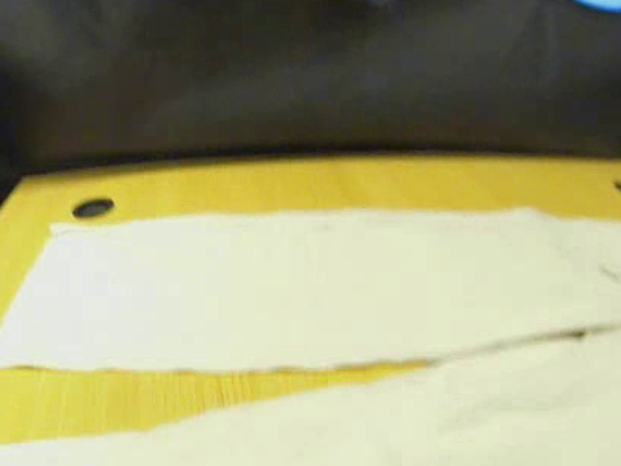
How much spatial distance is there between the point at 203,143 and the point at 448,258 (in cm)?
31.6

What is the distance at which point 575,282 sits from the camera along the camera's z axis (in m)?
0.39

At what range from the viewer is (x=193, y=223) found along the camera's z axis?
449 millimetres

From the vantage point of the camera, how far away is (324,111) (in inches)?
22.10

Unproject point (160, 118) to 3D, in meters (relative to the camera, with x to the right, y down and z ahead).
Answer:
(-0.169, -0.150, 0.525)

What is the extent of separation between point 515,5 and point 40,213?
609 mm

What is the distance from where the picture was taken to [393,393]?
0.871 ft

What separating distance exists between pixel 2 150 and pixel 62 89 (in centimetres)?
11.6

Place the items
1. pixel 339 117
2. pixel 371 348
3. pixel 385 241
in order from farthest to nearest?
pixel 339 117 > pixel 385 241 > pixel 371 348

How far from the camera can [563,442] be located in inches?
9.08

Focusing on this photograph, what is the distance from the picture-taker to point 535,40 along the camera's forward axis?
1.757 ft

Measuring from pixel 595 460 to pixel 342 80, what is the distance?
49.1 centimetres

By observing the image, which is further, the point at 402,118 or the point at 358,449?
the point at 402,118

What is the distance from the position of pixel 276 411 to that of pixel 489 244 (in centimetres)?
28.9

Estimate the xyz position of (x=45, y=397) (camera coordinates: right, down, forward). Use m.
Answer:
(-0.167, 0.110, 0.257)

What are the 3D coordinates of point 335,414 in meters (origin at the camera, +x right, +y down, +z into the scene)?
(0.013, 0.112, 0.250)

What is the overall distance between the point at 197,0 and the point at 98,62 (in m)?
0.13

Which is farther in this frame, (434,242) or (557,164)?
(557,164)

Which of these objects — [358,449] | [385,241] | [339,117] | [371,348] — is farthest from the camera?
[339,117]

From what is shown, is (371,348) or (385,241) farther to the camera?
(385,241)

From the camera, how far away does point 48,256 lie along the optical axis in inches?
15.51

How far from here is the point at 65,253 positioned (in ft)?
1.31

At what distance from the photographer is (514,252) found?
433mm
